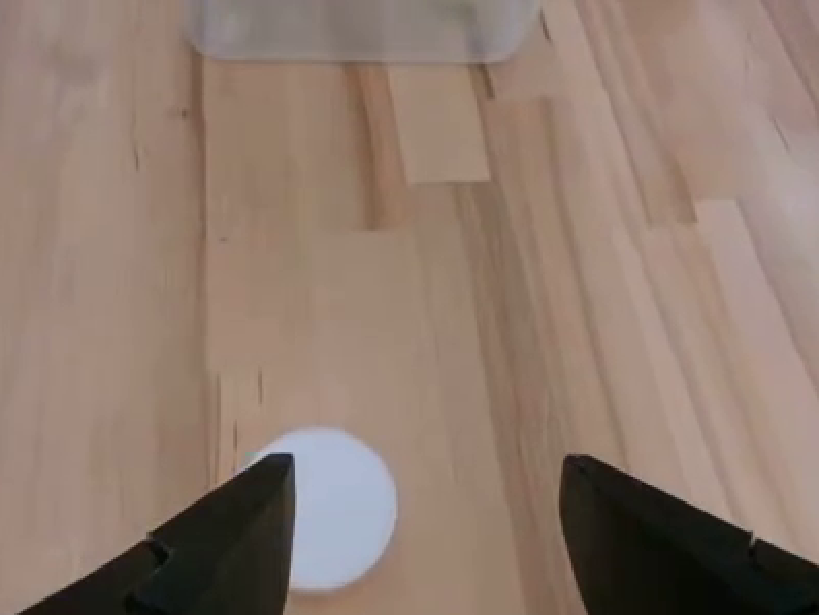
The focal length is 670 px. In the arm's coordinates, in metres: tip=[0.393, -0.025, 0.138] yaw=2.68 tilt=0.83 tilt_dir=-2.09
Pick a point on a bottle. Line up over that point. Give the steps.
Bottle: pixel (326, 506)
Going straight down, the gripper lands at: (379, 603)
Offset right in the picture ≈ -0.018 m
Offset up in the picture ≈ 0.017 m
Picture right, in the arm's axes = (cos(yaw), sin(yaw)) = (cos(2.68), sin(2.68)) = (-0.895, 0.445)
Picture up, in the arm's axes = (-sin(yaw), cos(yaw)) = (-0.445, -0.895)
Move = offset right * picture right + offset up * picture up = -0.018 * (-0.895, 0.445) + 0.017 * (-0.445, -0.895) = (0.009, -0.023) m
Goal = tip + move = (0.393, -0.025) + (0.009, -0.023) = (0.402, -0.048) m
Distance to move = sqrt(0.009^2 + (-0.023)^2) = 0.025 m
Lined up to begin with (within 0.02 m)? 0.025 >= 0.02, so no
